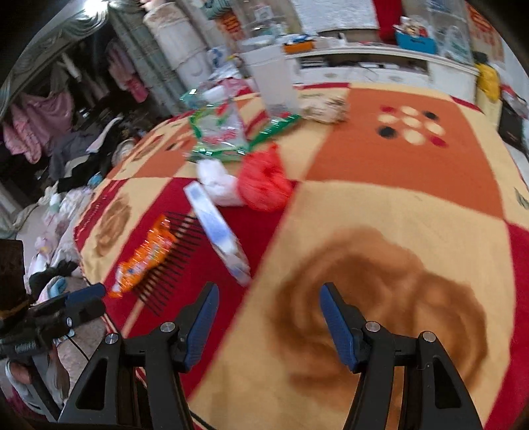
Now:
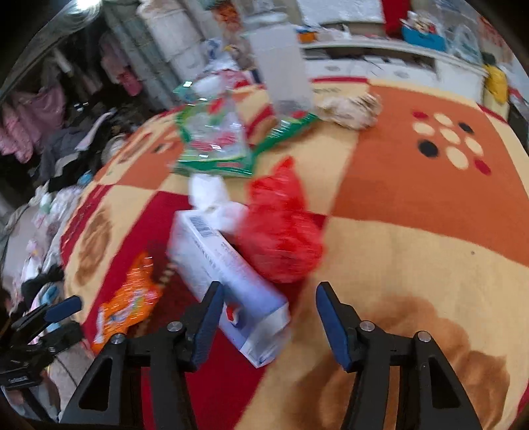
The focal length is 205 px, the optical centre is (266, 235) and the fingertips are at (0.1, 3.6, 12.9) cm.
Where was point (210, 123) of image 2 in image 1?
[217, 123]
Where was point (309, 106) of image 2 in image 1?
[294, 108]
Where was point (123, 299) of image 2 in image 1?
[141, 255]
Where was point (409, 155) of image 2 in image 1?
[371, 138]
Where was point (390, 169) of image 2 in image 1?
[352, 148]
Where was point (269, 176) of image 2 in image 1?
[256, 152]
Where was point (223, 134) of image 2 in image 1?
[227, 131]
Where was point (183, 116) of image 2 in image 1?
[194, 118]
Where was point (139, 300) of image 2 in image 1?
[157, 251]
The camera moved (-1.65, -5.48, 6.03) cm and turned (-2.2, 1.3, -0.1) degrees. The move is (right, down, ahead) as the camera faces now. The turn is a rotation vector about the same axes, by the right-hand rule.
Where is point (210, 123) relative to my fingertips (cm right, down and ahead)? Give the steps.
Match in image 1: (217, 123)
Lens distortion: too large to triangulate
Depth: about 23.0 cm
Right of the camera: about -7.2 cm
Down from the camera: about -14.5 cm
Offset = (right, down, depth) - fingertips = (-7.2, -14.5, 23.0) - (0.1, 3.6, 12.9) = (-7.3, -18.1, 10.1) cm
Between the fingers? no
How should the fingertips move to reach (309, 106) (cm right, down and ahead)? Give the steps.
Match in image 1: (294, 108)
Lens distortion: too large to triangulate
Depth: about 23.3 cm
Right of the camera: about 5.9 cm
Down from the camera: about -17.5 cm
Offset = (right, down, depth) - fingertips = (5.9, -17.5, 23.3) - (0.1, 3.6, 12.9) = (5.8, -21.1, 10.4) cm
Between the fingers? no
